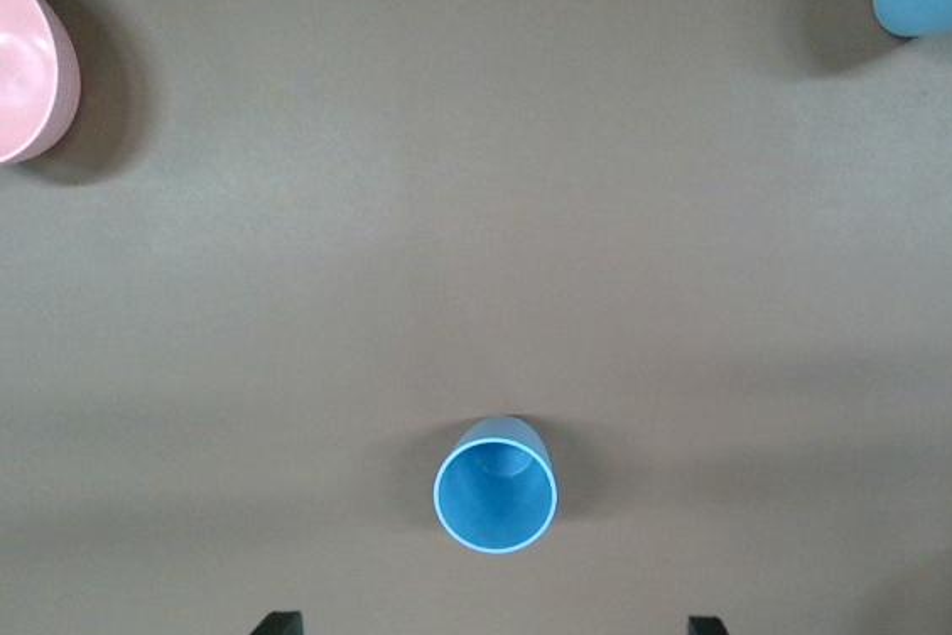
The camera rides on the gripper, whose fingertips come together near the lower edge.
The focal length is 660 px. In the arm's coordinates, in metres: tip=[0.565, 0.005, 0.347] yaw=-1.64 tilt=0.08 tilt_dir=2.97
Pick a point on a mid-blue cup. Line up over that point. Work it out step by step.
Mid-blue cup: at (497, 492)
Going straight down, the gripper lands at: (529, 384)
Error right in the picture ≈ -0.026 m
Error up in the picture ≈ -0.079 m
Picture right, in the arm's axes = (cos(yaw), sin(yaw)) = (cos(-1.64), sin(-1.64)) = (-0.069, -0.998)
Picture up, in the arm's axes = (-sin(yaw), cos(yaw)) = (0.998, -0.069)
Move = error right * picture right + error up * picture up = -0.026 * (-0.069, -0.998) + (-0.079) * (0.998, -0.069) = (-0.077, 0.031) m
New position = tip + move = (0.565, 0.005) + (-0.077, 0.031) = (0.488, 0.036) m
Distance to move = sqrt((-0.077)^2 + 0.031^2) = 0.083 m
Lined up before moving (within 0.02 m)? 0.083 >= 0.02, so no
